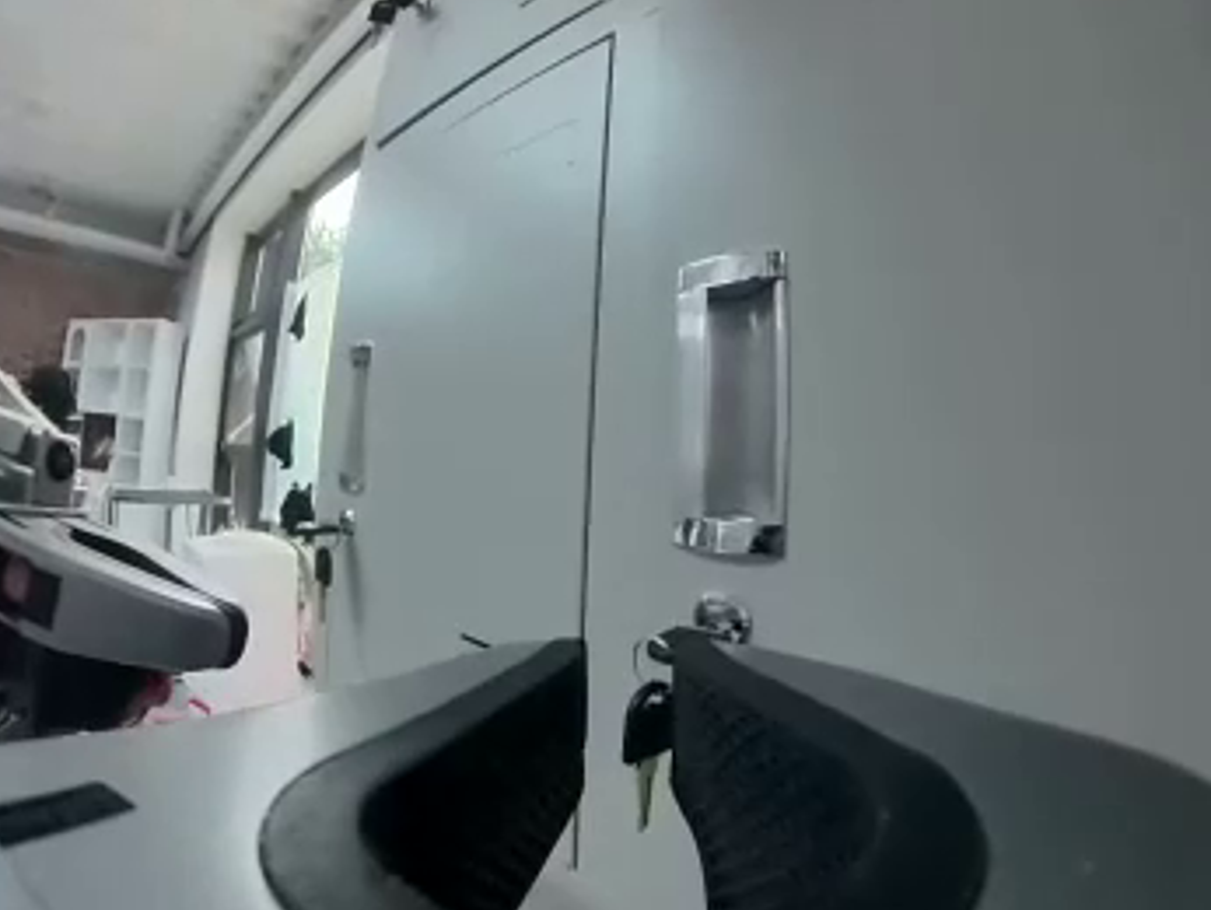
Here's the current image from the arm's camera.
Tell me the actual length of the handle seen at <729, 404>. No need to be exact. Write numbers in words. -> eleven centimetres
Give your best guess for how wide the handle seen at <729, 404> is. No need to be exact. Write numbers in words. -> four centimetres
